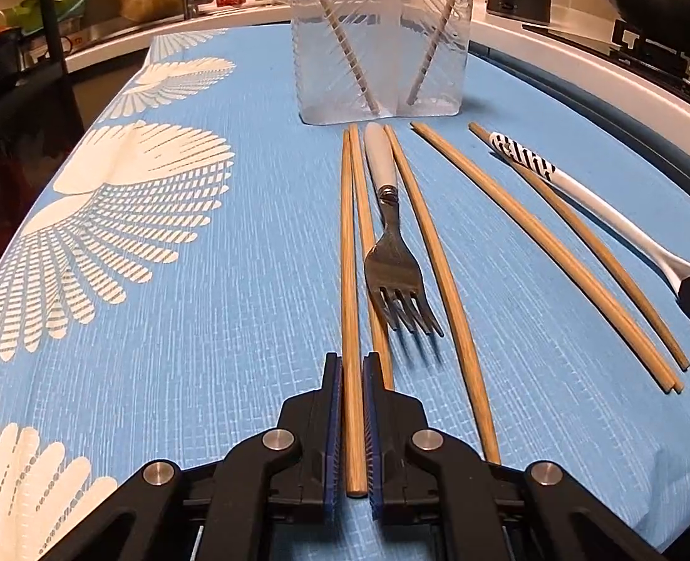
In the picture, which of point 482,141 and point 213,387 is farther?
point 482,141

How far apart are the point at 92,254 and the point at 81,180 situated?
0.100 metres

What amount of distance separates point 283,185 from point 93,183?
143mm

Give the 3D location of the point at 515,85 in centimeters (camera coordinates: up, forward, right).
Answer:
(22.8, 37.8, 19.9)

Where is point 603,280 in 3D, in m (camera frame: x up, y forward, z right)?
(-0.001, 0.156, 0.125)

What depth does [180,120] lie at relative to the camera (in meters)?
0.306

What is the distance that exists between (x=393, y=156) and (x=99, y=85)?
33.89 inches

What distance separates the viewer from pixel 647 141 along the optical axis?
0.287 m

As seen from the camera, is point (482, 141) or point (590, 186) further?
point (482, 141)

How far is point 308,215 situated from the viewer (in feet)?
0.651

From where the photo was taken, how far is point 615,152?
26.1 cm

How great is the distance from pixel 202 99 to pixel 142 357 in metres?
0.310

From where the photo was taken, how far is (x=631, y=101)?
0.944 ft

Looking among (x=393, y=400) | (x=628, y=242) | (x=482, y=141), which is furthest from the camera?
(x=482, y=141)

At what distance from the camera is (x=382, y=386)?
0.340 ft

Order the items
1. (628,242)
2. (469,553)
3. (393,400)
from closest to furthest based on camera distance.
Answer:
(469,553)
(393,400)
(628,242)

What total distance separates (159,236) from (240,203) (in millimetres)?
49

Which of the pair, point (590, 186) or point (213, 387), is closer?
point (213, 387)

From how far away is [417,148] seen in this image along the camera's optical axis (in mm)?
246

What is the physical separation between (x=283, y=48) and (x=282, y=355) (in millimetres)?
522

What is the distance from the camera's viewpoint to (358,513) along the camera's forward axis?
93mm

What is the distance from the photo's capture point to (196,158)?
0.248m

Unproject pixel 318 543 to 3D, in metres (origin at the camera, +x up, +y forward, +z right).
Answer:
(-0.071, 0.087, -0.008)
